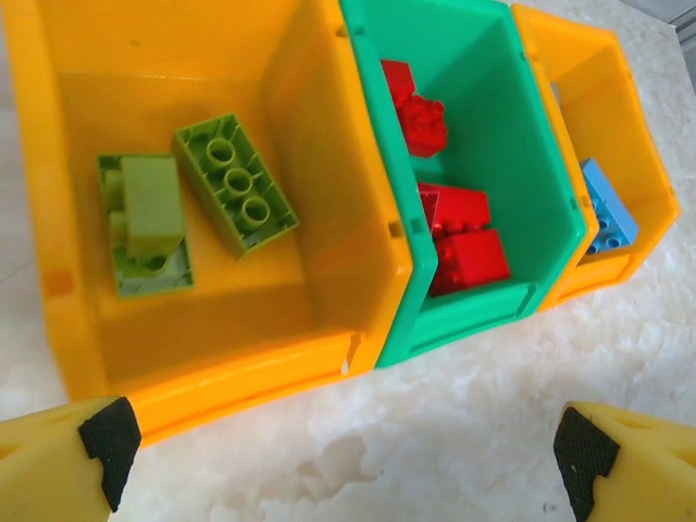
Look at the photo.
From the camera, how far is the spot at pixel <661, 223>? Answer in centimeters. 28.8 centimeters.
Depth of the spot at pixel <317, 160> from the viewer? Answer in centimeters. 20.7 centimeters.
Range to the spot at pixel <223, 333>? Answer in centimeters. 20.4 centimeters.
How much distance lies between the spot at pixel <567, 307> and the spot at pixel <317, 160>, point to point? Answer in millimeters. 243 millimeters.
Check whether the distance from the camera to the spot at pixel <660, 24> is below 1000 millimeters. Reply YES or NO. YES.
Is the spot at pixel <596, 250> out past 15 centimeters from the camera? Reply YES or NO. YES.
